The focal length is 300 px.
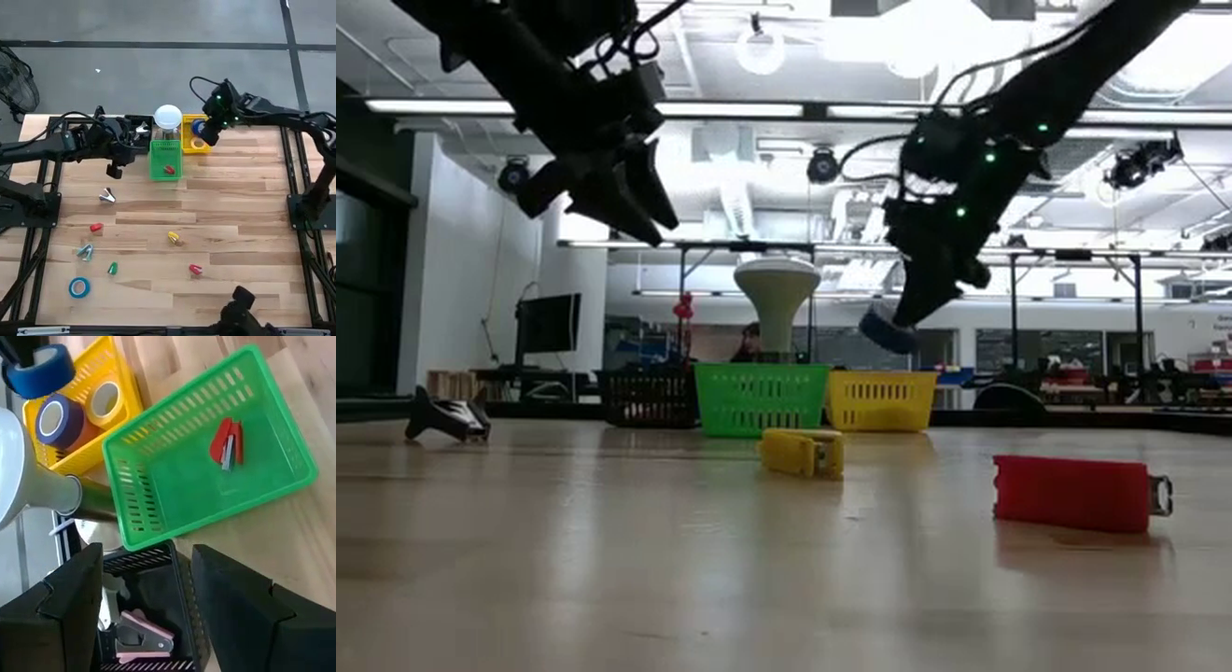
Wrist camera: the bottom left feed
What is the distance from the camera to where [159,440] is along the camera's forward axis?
30.6cm

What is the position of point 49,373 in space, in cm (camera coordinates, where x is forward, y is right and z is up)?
(27.3, -11.2, 12.4)

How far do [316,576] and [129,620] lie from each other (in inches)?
6.65

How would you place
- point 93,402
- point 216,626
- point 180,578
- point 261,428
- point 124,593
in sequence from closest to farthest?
point 216,626
point 180,578
point 261,428
point 124,593
point 93,402

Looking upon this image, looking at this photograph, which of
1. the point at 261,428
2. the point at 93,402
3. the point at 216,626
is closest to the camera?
the point at 216,626

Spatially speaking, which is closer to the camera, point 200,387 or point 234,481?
point 200,387

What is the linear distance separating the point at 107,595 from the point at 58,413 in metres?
0.221

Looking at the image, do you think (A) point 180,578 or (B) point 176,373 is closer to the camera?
(A) point 180,578

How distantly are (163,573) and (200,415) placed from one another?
155mm

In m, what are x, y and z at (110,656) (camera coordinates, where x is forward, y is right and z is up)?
(0.307, -0.060, -0.159)

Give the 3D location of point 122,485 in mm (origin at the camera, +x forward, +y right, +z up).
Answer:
(285, -45, 18)

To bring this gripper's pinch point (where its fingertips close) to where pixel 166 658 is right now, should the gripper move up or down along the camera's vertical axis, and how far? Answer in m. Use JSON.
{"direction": "down", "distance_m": 0.122}

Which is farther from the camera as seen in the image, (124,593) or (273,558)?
(124,593)

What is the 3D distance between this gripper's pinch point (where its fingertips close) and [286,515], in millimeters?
180

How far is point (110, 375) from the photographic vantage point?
13.88 inches

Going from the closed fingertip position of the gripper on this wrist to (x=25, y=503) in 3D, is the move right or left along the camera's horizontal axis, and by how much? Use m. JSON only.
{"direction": "left", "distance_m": 0.097}

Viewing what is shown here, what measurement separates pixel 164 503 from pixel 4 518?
163mm

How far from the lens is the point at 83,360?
1.098 feet

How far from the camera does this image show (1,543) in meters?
1.872

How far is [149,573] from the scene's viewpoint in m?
0.310

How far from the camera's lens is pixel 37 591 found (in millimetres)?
64

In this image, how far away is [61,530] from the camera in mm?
364

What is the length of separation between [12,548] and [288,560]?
190.1cm

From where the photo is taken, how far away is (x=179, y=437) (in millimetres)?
307

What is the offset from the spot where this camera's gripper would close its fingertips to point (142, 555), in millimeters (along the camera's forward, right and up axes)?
(165, -20, -27)

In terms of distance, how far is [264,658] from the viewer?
67 millimetres

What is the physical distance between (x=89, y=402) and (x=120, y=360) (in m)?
0.063
